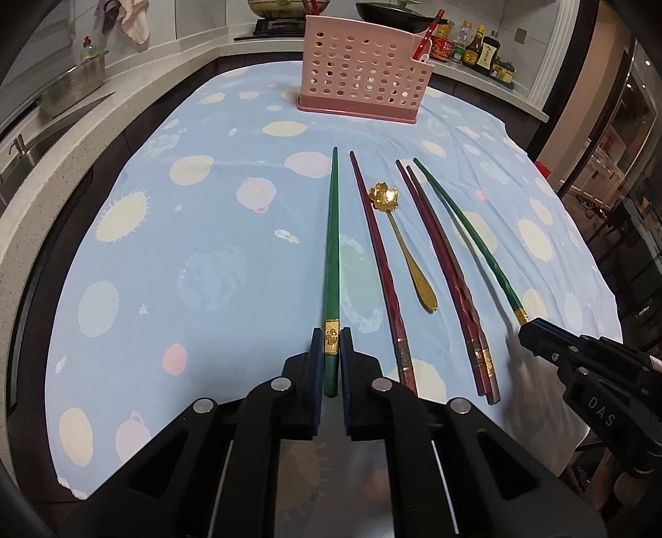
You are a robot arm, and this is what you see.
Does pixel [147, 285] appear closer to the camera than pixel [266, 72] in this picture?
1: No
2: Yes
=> 2
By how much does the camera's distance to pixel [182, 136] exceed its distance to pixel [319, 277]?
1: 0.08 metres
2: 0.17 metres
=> 1
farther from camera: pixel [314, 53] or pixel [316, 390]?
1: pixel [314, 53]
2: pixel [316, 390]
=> 1
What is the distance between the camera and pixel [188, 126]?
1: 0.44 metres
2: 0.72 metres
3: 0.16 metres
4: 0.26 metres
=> 4
